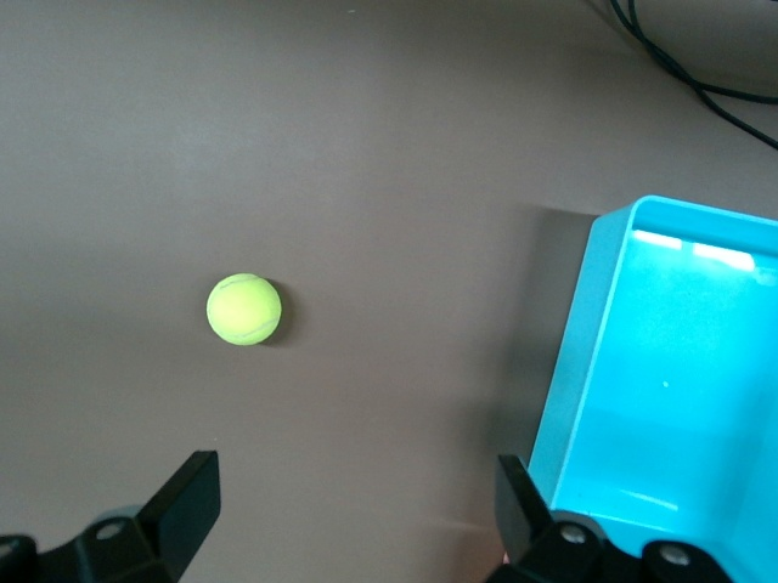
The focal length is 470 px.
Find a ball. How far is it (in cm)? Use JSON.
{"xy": [244, 307], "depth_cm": 41.5}
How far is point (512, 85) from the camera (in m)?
0.44
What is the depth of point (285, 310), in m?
0.48
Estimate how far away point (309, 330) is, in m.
0.48
